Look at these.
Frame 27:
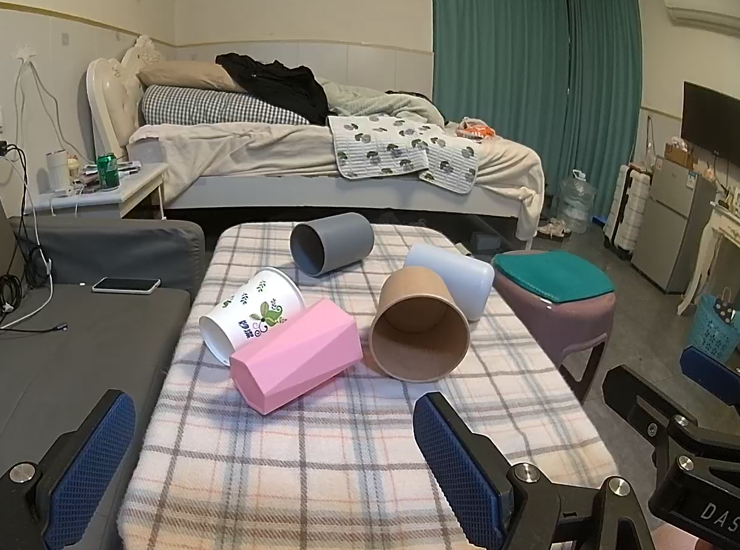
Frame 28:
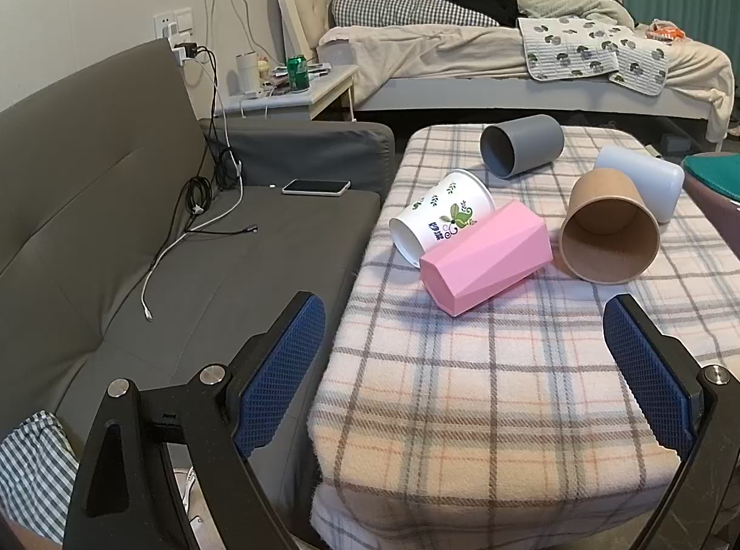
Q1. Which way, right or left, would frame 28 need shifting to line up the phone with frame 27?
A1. left

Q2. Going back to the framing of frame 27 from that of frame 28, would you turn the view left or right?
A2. right

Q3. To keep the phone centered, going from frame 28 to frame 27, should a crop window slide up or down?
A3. down

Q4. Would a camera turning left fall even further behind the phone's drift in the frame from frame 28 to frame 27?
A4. no

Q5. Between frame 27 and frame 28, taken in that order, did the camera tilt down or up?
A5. down

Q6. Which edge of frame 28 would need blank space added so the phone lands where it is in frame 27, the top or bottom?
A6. top

